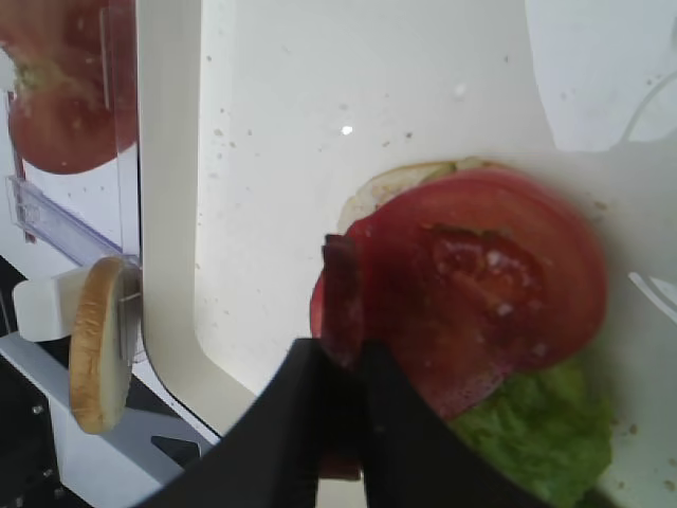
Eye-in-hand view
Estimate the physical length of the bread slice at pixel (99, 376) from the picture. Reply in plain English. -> Best guess, 0.080 metres.
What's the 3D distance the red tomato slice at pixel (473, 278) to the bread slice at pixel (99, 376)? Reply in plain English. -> It's about 0.173 metres.
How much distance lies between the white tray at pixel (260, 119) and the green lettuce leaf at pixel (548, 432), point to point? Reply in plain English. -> Looks like 0.146 metres.
